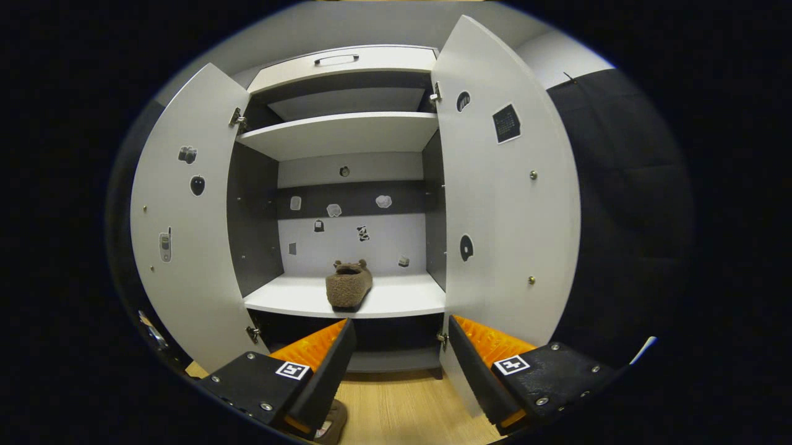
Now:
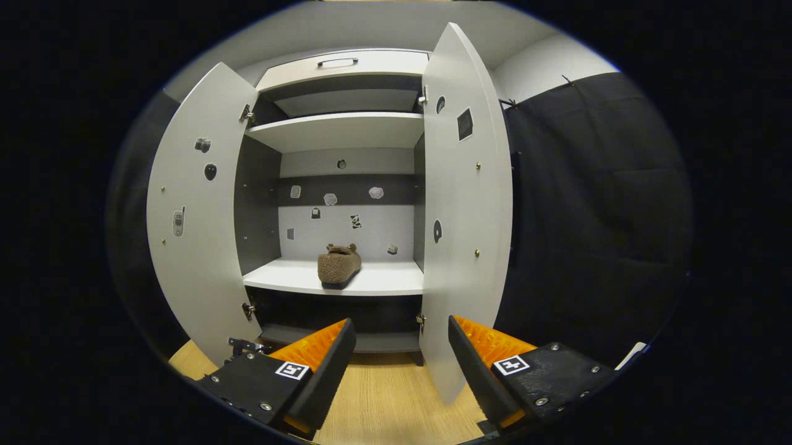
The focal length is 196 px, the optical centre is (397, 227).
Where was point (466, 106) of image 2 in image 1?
[507, 102]
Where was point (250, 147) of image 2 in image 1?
[242, 155]
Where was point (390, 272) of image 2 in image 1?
[404, 288]
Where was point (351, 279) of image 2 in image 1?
[363, 300]
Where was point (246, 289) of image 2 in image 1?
[249, 312]
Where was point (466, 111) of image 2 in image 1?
[507, 107]
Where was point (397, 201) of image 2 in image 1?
[407, 209]
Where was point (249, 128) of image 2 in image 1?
[240, 134]
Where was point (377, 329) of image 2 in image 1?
[393, 348]
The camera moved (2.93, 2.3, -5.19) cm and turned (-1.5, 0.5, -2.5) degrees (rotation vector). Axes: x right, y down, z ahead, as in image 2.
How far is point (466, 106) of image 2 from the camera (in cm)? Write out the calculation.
In image 1: (507, 102)
Lens distortion: too large to triangulate
Estimated depth ≈ 18.3 cm
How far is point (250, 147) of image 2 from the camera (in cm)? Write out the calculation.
In image 1: (242, 155)
Lens distortion: too large to triangulate
Estimated depth ≈ 39.3 cm
